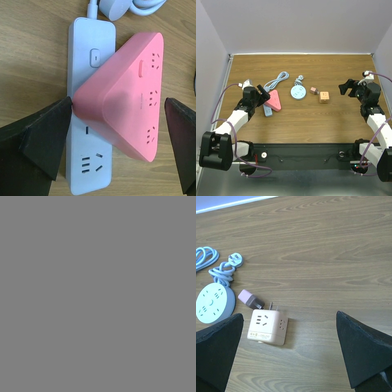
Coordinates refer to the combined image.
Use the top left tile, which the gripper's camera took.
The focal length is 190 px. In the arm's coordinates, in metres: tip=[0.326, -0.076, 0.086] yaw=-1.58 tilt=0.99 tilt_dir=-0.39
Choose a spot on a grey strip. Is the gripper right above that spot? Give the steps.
Grey strip: pixel (91, 149)
Spot straight below the gripper: (114, 100)
Offset right in the picture ~ -0.004 m
Offset up in the picture ~ -0.052 m
Picture right, in the arm's axes = (cos(yaw), sin(yaw)) = (cos(-1.58), sin(-1.58)) = (-0.009, -1.000)
Picture up, in the arm's axes = (-sin(yaw), cos(yaw)) = (1.000, -0.009)
Move = offset right * picture right + offset up * picture up = -0.004 * (-0.009, -1.000) + (-0.052) * (1.000, -0.009) = (-0.052, 0.004) m
New position = tip + move = (0.326, -0.076) + (-0.052, 0.004) = (0.274, -0.072) m
Distance to move = sqrt((-0.052)**2 + 0.004**2) = 0.052 m
Lined up (within 0.02 m)? 0.052 >= 0.02, so no
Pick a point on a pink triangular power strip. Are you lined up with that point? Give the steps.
Pink triangular power strip: pixel (129, 97)
Spot straight below the gripper: (114, 100)
Offset right in the picture ~ 0.020 m
Offset up in the picture ~ 0.001 m
Picture right, in the arm's axes = (cos(yaw), sin(yaw)) = (cos(-1.58), sin(-1.58)) = (-0.009, -1.000)
Picture up, in the arm's axes = (-sin(yaw), cos(yaw)) = (1.000, -0.009)
Move = offset right * picture right + offset up * picture up = 0.020 * (-0.009, -1.000) + 0.001 * (1.000, -0.009) = (0.001, -0.020) m
New position = tip + move = (0.326, -0.076) + (0.001, -0.020) = (0.327, -0.096) m
Distance to move = sqrt(0.001**2 + (-0.020)**2) = 0.02002 m
Lined up (within 0.02 m)? 0.02002 >= 0.02, so no
